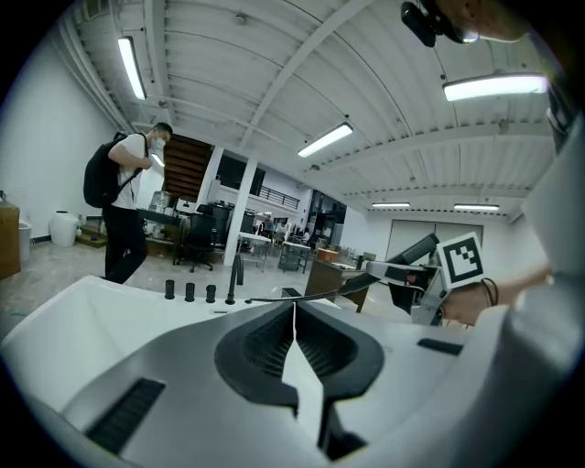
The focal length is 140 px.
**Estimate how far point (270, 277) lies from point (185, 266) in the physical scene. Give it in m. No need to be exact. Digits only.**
1.78

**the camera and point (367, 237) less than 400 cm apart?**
No.

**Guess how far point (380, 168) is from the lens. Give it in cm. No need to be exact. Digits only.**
277

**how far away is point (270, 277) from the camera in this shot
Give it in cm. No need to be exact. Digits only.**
302

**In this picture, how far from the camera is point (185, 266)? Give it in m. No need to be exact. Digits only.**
2.23

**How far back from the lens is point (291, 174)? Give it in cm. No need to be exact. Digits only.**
379

